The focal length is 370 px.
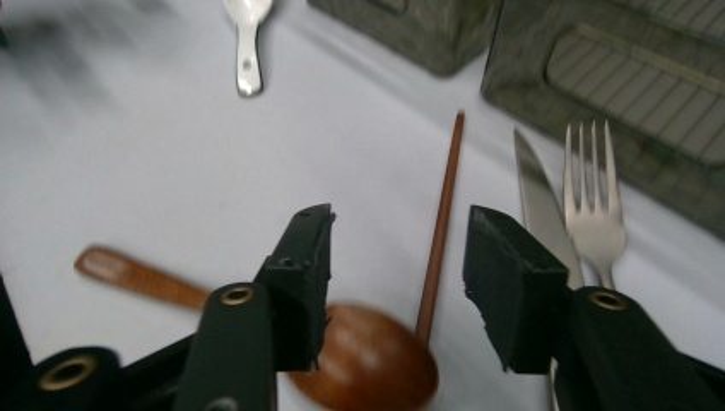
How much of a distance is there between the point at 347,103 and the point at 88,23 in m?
0.266

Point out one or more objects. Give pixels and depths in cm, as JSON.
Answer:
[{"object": "spoon bowl", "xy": [377, 360], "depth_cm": 13.7}, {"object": "fork", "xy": [590, 206], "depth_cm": 17.5}, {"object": "chopstick", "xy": [442, 223], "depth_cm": 18.2}, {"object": "knife", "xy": [537, 206], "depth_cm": 18.2}]

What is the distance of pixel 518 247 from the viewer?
76 millimetres

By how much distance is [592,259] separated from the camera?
0.163 meters

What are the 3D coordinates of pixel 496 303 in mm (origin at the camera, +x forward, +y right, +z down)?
(81, 29, 22)

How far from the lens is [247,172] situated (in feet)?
0.702

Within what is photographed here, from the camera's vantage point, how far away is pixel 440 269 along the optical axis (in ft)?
0.560

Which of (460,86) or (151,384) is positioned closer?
(151,384)

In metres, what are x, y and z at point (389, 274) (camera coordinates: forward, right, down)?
(0.172, 0.012, 0.032)

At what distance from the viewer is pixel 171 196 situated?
211 millimetres

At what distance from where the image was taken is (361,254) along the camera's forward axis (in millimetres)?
179

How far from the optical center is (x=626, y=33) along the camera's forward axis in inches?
5.60

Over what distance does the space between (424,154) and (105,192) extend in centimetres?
18.7

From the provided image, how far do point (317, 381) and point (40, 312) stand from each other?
0.483ft

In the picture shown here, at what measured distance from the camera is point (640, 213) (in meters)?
0.176

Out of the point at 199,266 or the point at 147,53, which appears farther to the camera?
the point at 147,53

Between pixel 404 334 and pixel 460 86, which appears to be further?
pixel 460 86

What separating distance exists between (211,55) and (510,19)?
0.212 metres
